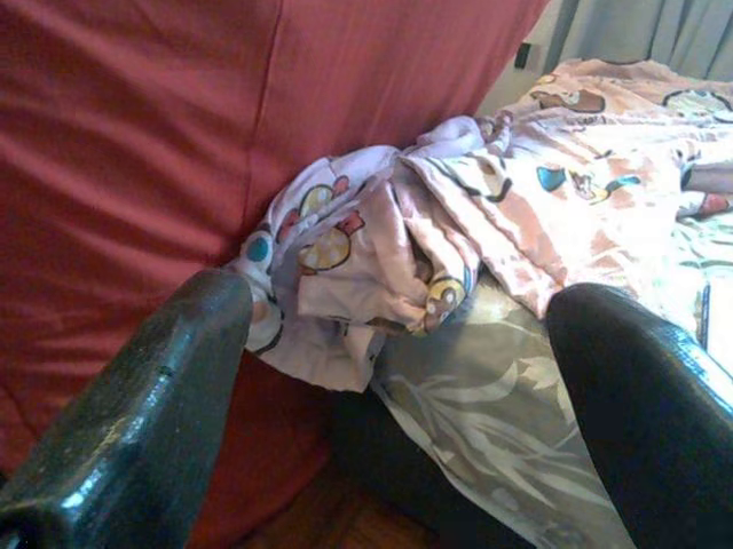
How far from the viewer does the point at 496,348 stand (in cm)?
46.5

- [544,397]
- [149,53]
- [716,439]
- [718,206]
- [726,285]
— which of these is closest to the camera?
[716,439]

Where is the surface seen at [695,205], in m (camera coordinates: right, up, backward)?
(0.480, 0.101, -0.664)

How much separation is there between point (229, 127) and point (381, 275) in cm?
19.6

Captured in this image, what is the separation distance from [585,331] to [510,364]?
39.4 centimetres

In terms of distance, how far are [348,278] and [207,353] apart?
15.80 inches

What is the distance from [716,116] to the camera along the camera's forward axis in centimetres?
100.8

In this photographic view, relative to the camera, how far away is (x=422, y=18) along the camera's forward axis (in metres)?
0.542

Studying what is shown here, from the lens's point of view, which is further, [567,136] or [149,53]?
[567,136]

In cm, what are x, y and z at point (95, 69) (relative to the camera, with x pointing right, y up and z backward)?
(-16.1, 12.3, -27.7)

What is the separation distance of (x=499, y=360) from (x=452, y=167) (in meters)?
0.229

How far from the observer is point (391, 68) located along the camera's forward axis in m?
0.569

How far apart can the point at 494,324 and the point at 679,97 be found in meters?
0.994

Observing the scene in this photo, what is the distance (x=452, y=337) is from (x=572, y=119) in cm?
66.2

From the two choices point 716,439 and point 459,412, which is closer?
point 716,439

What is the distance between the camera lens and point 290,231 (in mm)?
516

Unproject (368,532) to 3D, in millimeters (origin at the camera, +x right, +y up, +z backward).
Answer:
(5, -396, -708)

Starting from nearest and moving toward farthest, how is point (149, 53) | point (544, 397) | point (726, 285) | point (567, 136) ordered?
point (149, 53) → point (544, 397) → point (726, 285) → point (567, 136)

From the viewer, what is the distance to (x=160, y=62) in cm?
30.8

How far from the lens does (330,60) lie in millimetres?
460

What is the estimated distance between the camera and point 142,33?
0.945 feet

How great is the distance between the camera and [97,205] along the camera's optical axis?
0.332m
